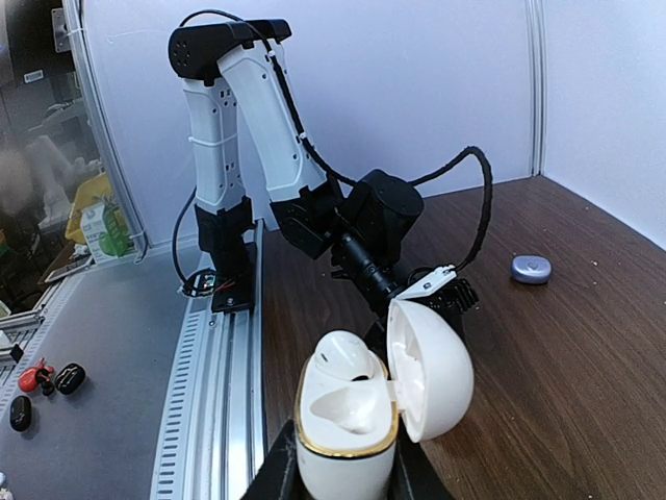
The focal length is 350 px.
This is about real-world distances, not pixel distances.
The estimated distance from the spot at pixel (x=354, y=154) to the spot at pixel (x=112, y=449) is 68.8 cm.
From the camera's viewpoint, the farther of the spot at pixel (x=69, y=216) and the spot at pixel (x=93, y=234) is the spot at pixel (x=69, y=216).
Between the spot at pixel (x=158, y=74) and the spot at pixel (x=112, y=449), the lens is nearest to the spot at pixel (x=112, y=449).
